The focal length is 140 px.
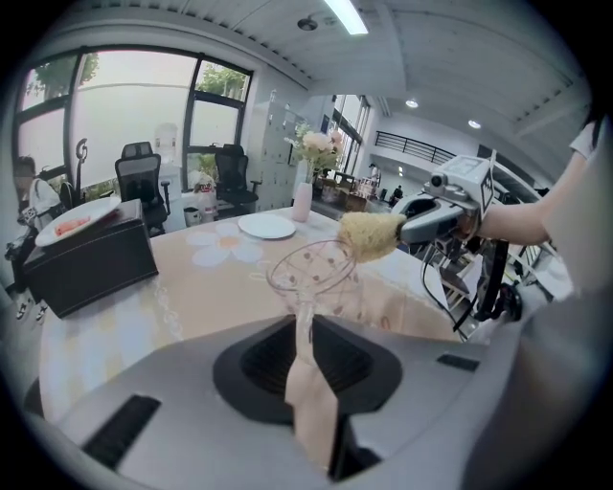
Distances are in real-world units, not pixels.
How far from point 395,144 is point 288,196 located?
14.984 feet

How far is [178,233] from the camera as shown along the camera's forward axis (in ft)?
0.903

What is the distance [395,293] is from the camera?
0.256 m

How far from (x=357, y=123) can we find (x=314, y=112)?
2411mm

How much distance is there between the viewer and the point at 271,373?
6.7 cm

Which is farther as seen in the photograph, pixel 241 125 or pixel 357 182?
pixel 357 182

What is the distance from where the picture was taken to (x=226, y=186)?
1.900 meters

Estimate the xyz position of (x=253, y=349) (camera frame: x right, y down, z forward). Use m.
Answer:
(-0.023, 0.049, 0.056)

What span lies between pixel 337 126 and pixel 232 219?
15.398 feet

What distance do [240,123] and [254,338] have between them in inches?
117.54

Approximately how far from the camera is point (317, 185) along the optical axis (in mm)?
3231

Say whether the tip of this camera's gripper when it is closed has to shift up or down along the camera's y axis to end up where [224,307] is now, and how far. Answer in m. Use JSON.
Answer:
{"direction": "down", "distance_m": 0.029}

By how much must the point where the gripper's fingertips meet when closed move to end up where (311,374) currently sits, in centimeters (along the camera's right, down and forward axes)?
(0.0, 8.3, 1.1)

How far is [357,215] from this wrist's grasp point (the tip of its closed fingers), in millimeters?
114

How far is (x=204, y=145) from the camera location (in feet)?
5.677

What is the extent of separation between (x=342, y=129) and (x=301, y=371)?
17.066 ft

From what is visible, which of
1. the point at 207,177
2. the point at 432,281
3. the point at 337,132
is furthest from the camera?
the point at 207,177

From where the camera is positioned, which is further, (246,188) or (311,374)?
(246,188)

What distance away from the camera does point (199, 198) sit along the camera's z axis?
1718 millimetres

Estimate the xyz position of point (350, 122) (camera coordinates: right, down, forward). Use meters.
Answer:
(1.455, -3.842, 3.649)

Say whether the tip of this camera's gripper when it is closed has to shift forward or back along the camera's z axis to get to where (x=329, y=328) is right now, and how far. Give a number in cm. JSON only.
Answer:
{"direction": "back", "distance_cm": 2.6}

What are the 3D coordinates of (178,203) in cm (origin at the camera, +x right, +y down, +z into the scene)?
(-154.5, -50.8, 141.8)

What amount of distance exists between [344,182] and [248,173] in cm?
245.1

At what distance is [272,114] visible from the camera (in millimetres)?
1653

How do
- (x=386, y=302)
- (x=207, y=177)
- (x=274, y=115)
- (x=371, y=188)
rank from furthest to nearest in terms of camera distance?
(x=371, y=188) → (x=207, y=177) → (x=274, y=115) → (x=386, y=302)

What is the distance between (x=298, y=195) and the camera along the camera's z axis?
443 millimetres

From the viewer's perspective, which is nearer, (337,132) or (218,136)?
(337,132)
